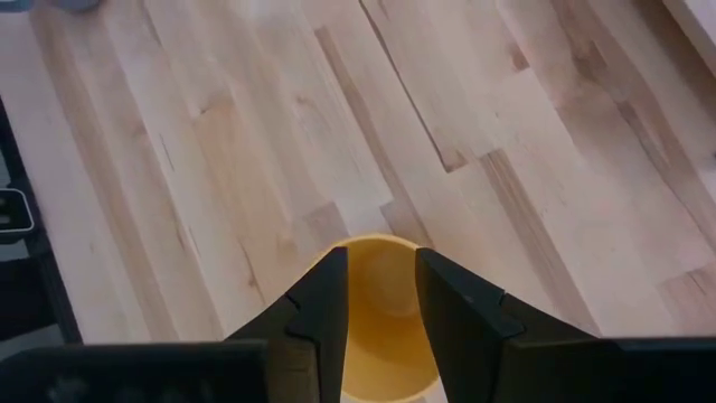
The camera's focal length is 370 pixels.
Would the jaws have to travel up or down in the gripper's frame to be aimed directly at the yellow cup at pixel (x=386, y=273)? down
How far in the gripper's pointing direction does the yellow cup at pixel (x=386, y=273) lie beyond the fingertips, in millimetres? about 145 mm
